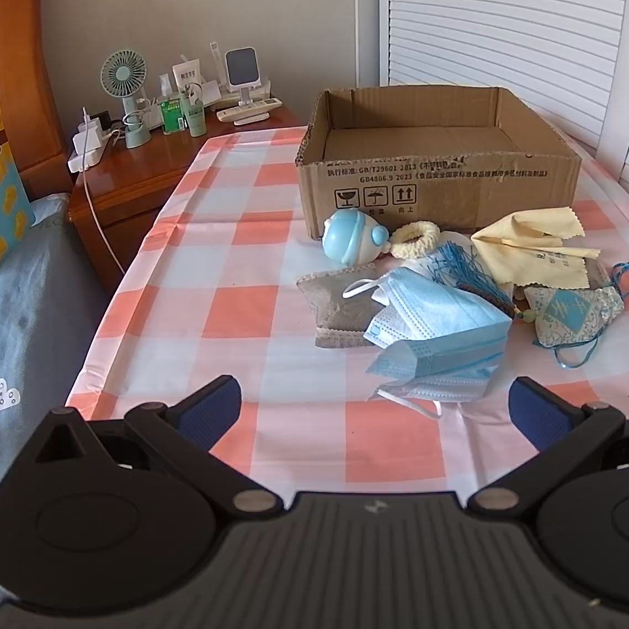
<question>Measuring sideways from the brown cardboard box at (452, 156), which edge of the frame, right or left, could a ruler reach only in the longest distance?
a) right
b) left</question>
<answer>b)</answer>
<question>To move the cream scrunchie to the centre of the picture, should it be slid right or left?
a) left
b) right</question>
<answer>a)</answer>
<question>The pale yellow cleaning cloth at (522, 249) lands on which side, left or right, if the image is flipped side-to-side?
a) right
b) left</question>
<answer>b)</answer>
<question>With x growing to the right, is centre_x minus the cream scrunchie's x greater than zero?
a) yes
b) no</question>
<answer>b)</answer>
